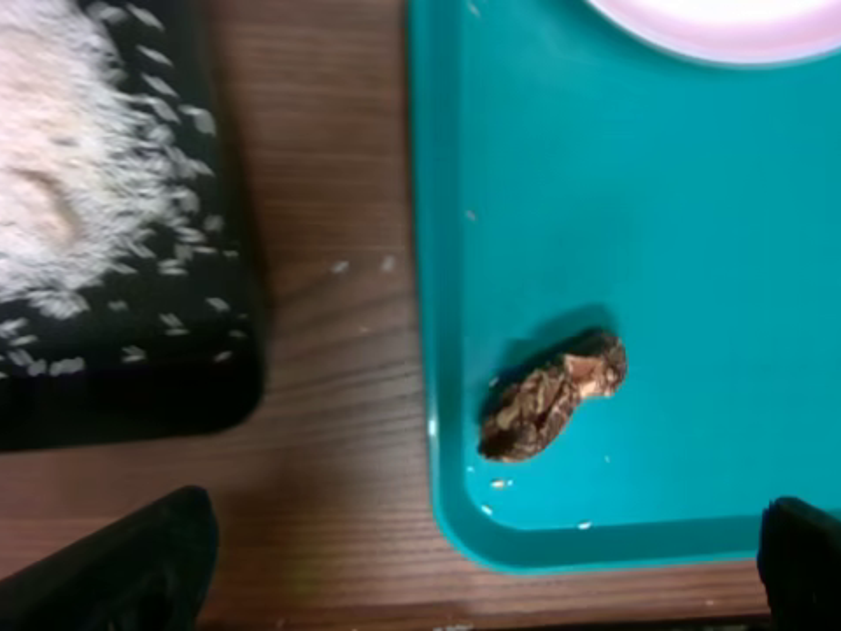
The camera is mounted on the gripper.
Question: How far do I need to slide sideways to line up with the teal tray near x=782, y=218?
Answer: 4.7 inches to the right

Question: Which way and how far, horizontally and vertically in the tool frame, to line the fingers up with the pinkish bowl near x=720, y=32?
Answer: 3.1 inches to the right and 2.9 inches up

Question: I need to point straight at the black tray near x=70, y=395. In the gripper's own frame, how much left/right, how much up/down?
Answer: 6.6 inches to the left and 2.2 inches down

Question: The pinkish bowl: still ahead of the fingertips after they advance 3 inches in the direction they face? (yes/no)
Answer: yes

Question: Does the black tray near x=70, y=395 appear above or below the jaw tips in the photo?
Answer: above

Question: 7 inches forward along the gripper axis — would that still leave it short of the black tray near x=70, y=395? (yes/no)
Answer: no

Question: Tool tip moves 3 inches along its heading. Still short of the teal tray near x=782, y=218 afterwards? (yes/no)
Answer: yes

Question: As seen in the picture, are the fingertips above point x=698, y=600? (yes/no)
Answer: yes

